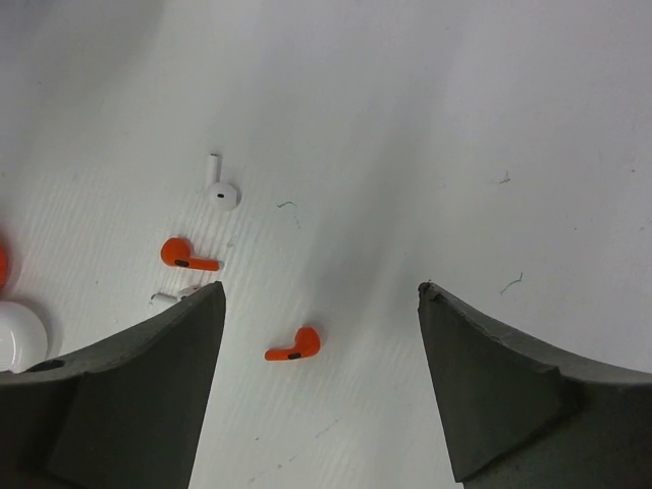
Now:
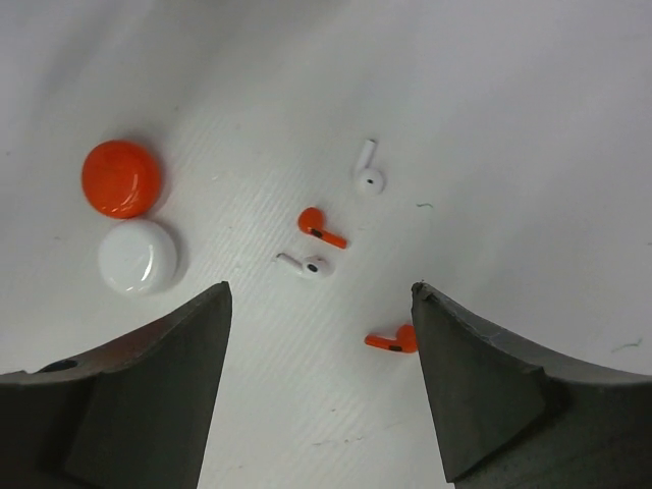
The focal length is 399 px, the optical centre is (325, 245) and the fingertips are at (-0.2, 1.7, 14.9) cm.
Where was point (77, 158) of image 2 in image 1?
out of view
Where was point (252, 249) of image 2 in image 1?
[125, 297]
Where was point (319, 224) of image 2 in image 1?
[185, 253]
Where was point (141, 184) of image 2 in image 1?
out of view
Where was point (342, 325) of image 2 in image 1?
[239, 348]
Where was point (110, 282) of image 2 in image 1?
out of view
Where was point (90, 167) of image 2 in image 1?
out of view
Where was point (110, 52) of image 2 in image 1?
out of view
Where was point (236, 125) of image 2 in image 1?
[74, 175]
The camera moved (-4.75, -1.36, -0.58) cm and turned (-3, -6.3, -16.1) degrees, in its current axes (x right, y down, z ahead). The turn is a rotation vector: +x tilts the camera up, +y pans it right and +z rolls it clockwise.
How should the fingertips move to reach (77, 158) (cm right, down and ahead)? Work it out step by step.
Same point in image 1: out of view, so can't triangulate
Estimated depth ≈ 26.4 cm
Right of the camera ≈ -16.6 cm
Down from the camera ≈ -5.9 cm
Offset = (right, down, depth) - fingertips = (-16.6, -5.9, 26.4) - (-0.2, 1.7, 14.9) = (-16.4, -7.6, 11.5) cm
Between the fingers? no
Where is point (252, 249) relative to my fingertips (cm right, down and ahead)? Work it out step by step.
Same point in image 1: (125, 297)
Lens distortion: small
Without the rotation = (125, 297) rotated by (3, 6.3, 16.1) degrees = (174, 226)
Disparity in x = 174 - 252 = -78 px
Pixels from centre = 174 - 325 = -151 px
Depth = (focal length * move right - pixels from centre * move ahead) / disparity = (399 * (-4.75) - (-151) * (-0.58)) / (-78) = (-1895.25 - 87.58) / (-78) = -1982.83 / (-78) = 25.4 cm
Right of the camera = (x - centre x) * depth / focal length = (252 - 325) * 25.4 / 399 = -4.6 cm
Down from the camera = (y - centre y) * depth / focal length = (249 - 245) * 25.4 / 399 = 0.3 cm
Offset = (right, down, depth) - fingertips = (-4.6, 0.3, 25.4) - (-0.2, 1.7, 14.9) = (-4.4, -1.4, 10.5) cm
Between the fingers? no
